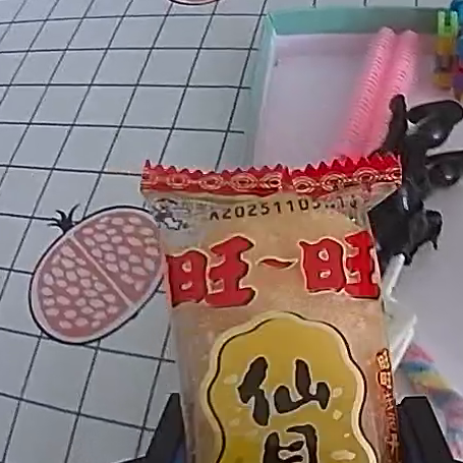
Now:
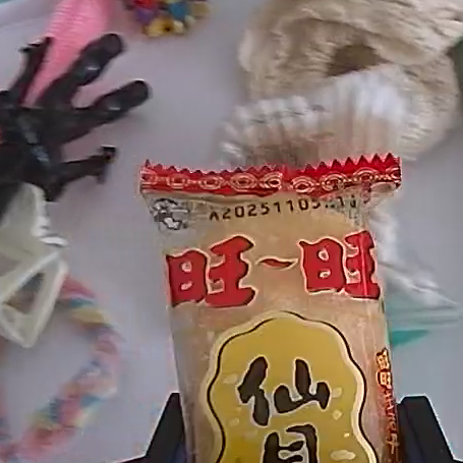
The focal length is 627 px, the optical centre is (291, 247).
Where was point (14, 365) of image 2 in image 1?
hidden
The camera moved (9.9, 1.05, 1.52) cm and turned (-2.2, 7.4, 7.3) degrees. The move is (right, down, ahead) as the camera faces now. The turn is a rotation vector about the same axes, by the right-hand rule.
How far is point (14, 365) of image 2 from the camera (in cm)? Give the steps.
Same point in image 1: hidden, so can't triangulate
Estimated depth ≈ 21.3 cm
